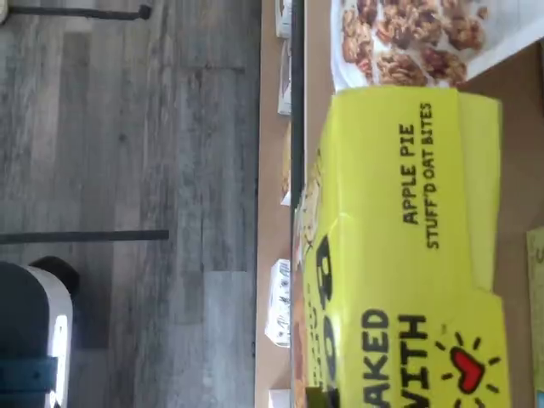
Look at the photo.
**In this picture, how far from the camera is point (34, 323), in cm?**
63.5 centimetres.

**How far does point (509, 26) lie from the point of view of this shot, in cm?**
18.6 centimetres.

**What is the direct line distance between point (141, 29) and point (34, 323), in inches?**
27.0 inches.

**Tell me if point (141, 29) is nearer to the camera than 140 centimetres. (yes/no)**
Yes.

